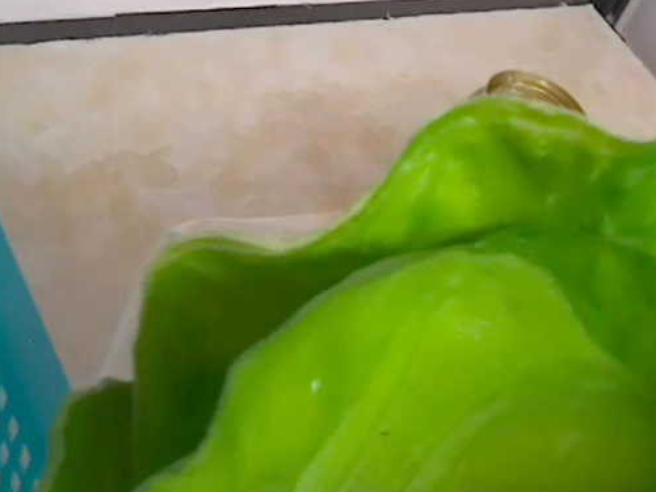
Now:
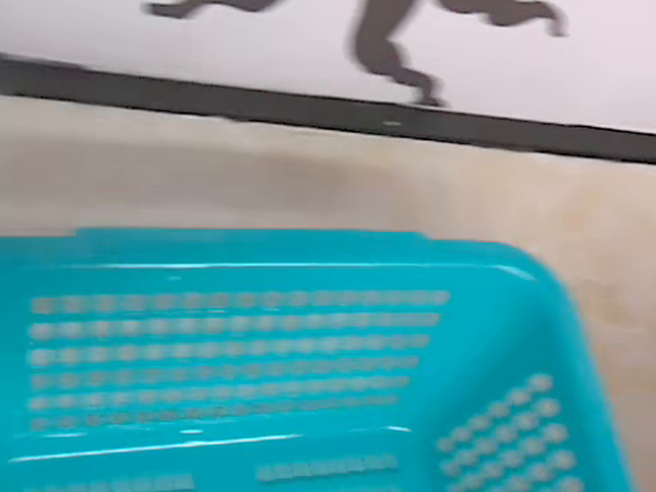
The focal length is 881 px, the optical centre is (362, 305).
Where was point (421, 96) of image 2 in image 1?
out of view
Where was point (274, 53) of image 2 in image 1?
out of view
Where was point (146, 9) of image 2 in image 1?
out of view
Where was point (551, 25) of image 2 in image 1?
out of view
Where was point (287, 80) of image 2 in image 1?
out of view
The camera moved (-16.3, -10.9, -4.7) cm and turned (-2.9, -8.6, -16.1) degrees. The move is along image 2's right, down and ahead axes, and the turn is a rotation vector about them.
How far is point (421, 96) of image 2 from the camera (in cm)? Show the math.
In image 1: out of view, so can't triangulate
Estimated depth ~ 56.1 cm
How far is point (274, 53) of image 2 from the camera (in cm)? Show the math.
In image 1: out of view, so can't triangulate
Estimated depth ~ 51.2 cm
